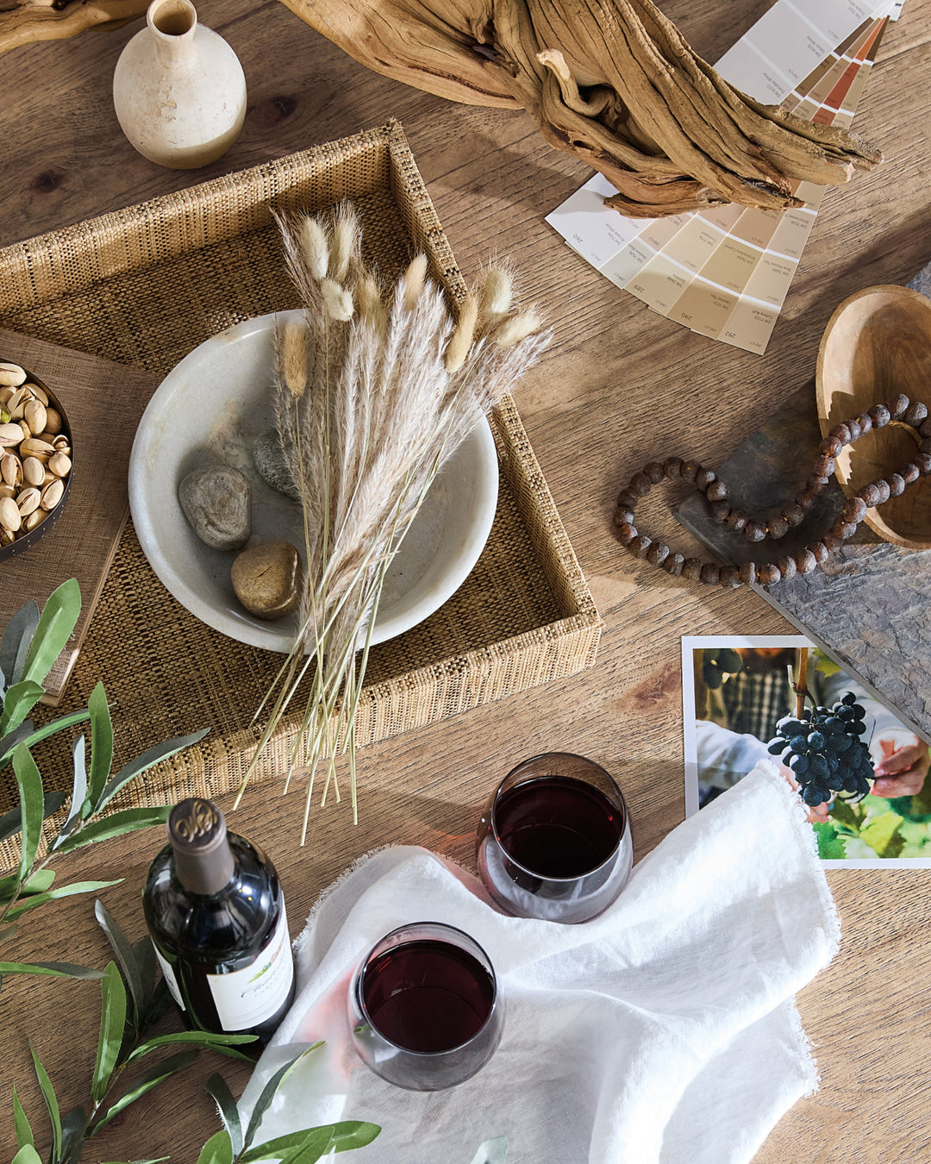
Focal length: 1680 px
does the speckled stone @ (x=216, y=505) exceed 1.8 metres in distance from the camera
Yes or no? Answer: no
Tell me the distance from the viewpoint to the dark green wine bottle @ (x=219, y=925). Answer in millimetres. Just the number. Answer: 869
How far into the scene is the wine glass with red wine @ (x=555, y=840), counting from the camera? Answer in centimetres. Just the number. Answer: 103.6
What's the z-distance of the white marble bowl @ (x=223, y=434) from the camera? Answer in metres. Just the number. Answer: 1.070
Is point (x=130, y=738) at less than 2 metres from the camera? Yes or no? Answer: yes
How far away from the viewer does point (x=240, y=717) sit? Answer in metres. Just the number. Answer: 1.045
